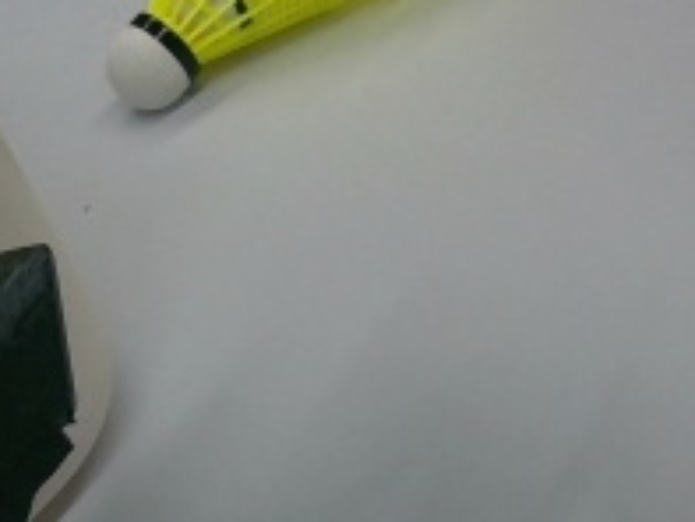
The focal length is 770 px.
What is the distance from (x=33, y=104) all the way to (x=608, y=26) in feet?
0.654

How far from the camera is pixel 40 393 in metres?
0.089

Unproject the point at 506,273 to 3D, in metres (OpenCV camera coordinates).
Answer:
(0.037, 0.003, 0.177)

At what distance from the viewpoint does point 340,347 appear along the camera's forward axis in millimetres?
169

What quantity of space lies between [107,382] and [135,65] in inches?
4.92

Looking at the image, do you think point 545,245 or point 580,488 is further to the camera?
point 545,245

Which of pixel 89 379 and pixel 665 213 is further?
pixel 665 213

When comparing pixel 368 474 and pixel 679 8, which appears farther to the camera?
pixel 679 8

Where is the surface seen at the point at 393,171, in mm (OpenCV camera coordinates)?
(13, -24, 213)

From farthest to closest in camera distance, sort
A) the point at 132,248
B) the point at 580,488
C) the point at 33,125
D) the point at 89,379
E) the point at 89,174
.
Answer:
the point at 33,125 > the point at 89,174 > the point at 132,248 > the point at 89,379 > the point at 580,488

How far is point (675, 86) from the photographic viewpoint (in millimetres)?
220

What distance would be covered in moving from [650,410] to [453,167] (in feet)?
0.293

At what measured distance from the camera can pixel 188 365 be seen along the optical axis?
17.3 centimetres

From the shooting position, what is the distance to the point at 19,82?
11.51 inches

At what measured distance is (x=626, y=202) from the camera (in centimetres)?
18.8

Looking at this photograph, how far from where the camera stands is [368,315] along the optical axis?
0.175 m

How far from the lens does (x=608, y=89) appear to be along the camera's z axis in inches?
8.81

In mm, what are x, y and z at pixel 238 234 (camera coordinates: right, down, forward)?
(-29, -7, 204)

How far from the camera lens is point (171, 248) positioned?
0.204m

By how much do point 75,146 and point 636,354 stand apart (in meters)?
0.185

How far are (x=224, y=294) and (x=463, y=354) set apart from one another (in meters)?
0.062

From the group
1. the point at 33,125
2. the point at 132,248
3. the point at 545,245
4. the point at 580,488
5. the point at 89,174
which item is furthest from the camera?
the point at 33,125

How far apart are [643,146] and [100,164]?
0.524 feet
